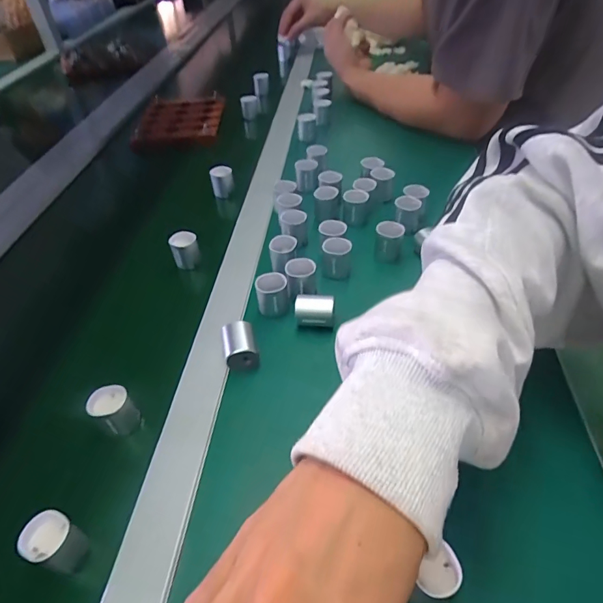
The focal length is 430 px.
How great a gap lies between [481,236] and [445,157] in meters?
0.522

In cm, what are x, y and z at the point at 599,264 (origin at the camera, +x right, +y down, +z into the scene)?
(17.3, -2.2, 25.0)

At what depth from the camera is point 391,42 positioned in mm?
1087

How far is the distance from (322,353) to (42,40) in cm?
128.3

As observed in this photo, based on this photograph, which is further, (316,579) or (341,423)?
(341,423)

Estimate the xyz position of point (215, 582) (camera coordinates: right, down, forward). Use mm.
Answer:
(-35, 114, 174)

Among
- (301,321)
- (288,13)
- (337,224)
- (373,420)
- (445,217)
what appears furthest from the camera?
(288,13)

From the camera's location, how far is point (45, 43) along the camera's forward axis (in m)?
1.168

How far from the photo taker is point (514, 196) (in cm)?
26.3

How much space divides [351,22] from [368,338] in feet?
2.628

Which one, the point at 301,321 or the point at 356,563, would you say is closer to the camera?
the point at 356,563

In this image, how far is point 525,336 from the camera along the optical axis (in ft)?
0.736

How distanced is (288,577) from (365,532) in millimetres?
32

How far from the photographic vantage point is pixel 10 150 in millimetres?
1633

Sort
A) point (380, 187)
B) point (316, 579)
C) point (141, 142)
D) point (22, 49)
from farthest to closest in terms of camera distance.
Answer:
point (22, 49)
point (141, 142)
point (380, 187)
point (316, 579)

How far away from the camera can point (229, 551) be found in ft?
0.593

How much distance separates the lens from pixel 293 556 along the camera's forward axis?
15.6 centimetres

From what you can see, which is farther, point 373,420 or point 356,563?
point 373,420

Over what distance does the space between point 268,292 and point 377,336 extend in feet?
0.718

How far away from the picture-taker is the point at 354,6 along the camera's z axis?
1.165 meters

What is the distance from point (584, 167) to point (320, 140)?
21.49 inches

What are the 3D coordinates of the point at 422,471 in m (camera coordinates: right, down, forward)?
(0.049, 0.069, 0.174)

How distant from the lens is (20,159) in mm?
1672
